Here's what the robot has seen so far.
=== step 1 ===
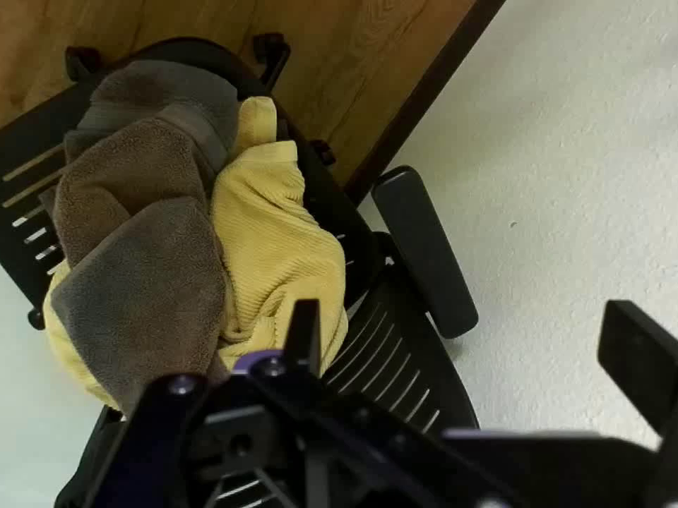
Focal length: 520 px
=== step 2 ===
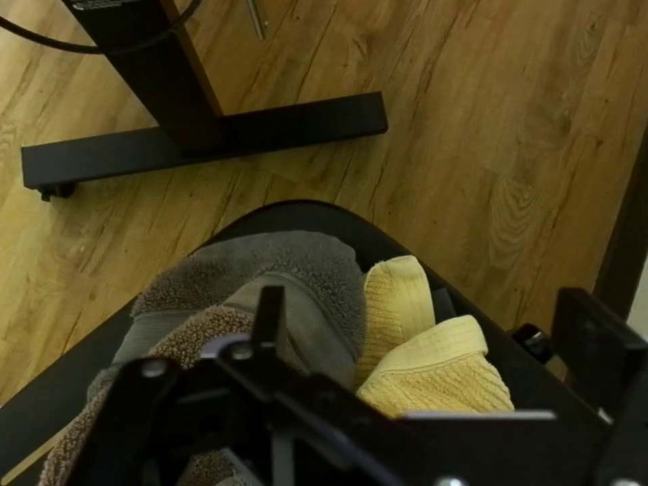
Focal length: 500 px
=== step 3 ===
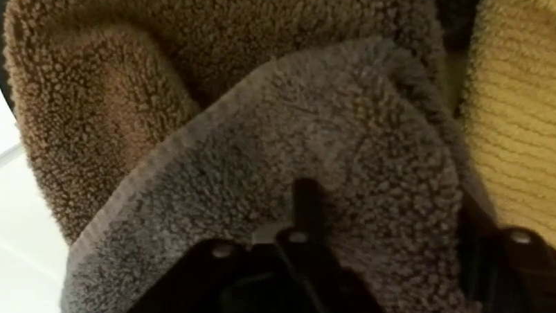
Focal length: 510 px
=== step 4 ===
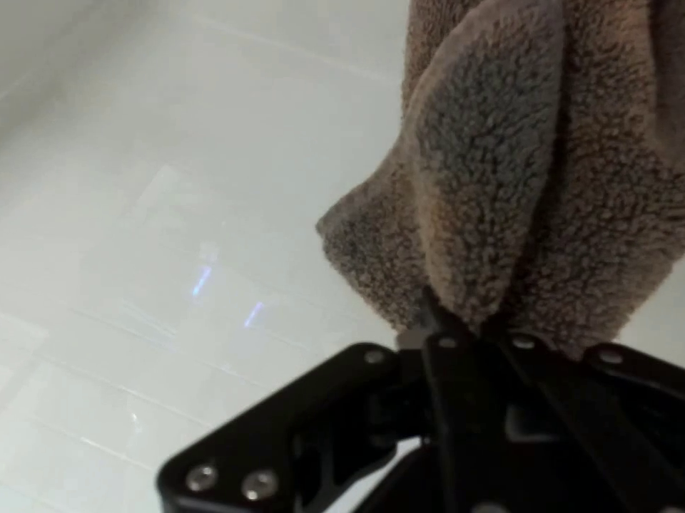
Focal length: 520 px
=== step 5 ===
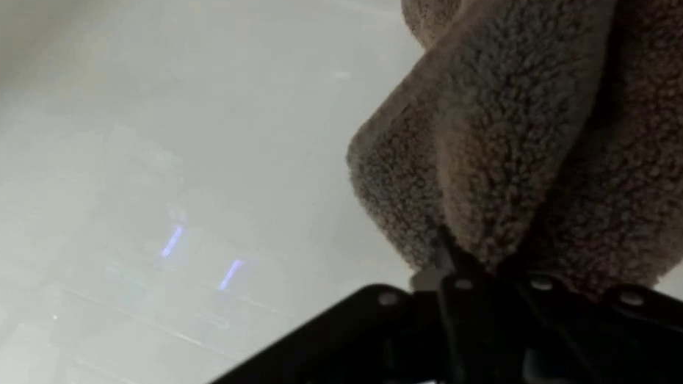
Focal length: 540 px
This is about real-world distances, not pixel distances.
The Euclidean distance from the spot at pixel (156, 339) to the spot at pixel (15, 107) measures 76 cm.
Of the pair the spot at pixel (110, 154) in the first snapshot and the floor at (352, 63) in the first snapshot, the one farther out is the floor at (352, 63) in the first snapshot.
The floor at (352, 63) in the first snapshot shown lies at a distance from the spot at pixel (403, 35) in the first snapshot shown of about 14 cm.
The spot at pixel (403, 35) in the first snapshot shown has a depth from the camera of 124 cm.
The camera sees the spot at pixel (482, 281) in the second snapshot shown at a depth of 94 cm.
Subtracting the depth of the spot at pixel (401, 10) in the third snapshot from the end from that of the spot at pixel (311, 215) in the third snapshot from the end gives -3 cm.
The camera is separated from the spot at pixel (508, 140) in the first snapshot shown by 91 cm.
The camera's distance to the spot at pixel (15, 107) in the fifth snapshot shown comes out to 144 cm.
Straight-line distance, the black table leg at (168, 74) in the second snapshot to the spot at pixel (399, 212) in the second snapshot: 50 cm.
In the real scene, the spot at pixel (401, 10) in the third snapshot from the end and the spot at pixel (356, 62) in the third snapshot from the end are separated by 3 cm, point to point.
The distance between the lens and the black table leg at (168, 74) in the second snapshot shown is 59 cm.
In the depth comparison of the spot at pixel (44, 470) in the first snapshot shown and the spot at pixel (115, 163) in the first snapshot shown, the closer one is the spot at pixel (115, 163) in the first snapshot shown.
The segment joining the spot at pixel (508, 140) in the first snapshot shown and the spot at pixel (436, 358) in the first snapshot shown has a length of 53 cm.
